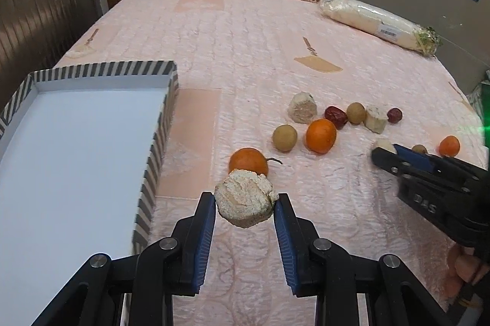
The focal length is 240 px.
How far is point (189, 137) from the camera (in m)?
0.22
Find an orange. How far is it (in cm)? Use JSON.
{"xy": [321, 134], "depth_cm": 20.6}
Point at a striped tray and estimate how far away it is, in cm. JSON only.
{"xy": [124, 105], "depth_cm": 23.4}
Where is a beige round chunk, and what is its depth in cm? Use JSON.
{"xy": [302, 106], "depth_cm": 23.4}
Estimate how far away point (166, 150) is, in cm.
20.8
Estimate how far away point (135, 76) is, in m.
0.24
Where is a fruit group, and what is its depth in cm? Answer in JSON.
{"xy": [285, 136], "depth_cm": 20.9}
